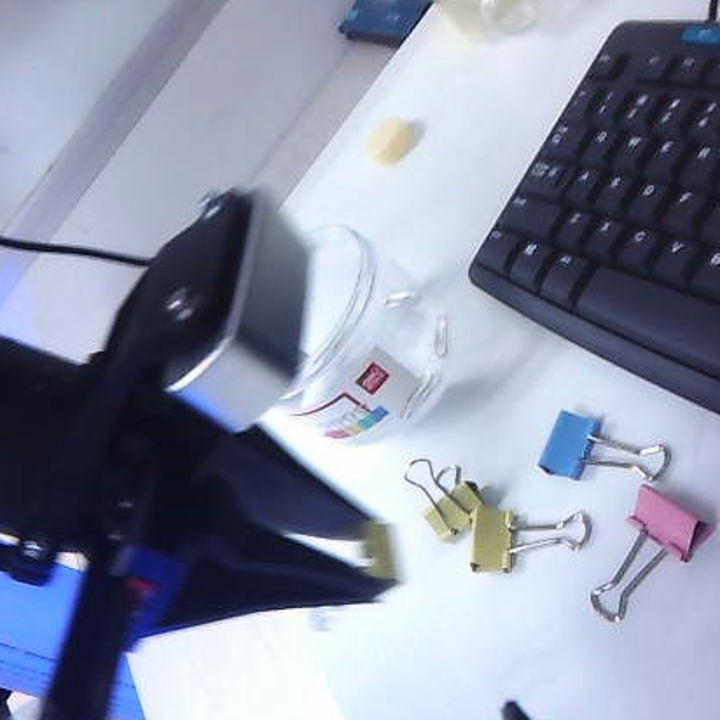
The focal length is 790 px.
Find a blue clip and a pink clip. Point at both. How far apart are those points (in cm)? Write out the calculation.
Blue clip: pixel (565, 456), depth ≈ 32.1 cm
Pink clip: pixel (657, 518), depth ≈ 28.1 cm
Gap in the image plane ≈ 2.8 cm
Depth gap = 32.1 - 28.1 = 4.0 cm
Total distance = √(gap in the image plane² + depth gap²) = √(2.8² + 4.0²) = 4.9 cm
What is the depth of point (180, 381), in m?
0.181
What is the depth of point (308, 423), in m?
0.412
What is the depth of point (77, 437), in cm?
22.3
